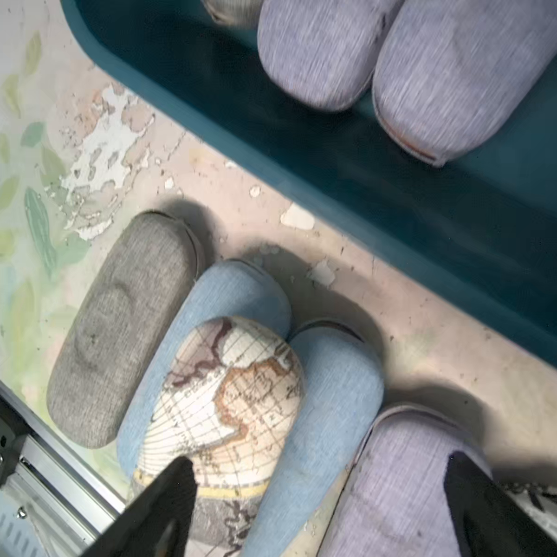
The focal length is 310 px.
How far into the scene is the dark teal plastic tub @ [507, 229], counting from the camera in centimetres? A rough figure will do. Digits only.
=> 15
In which direction and by how much should the end effector translate sideways to align with the dark teal plastic tub in centimetres? A rough figure will do. Digits only. Positive means right.
=> +10
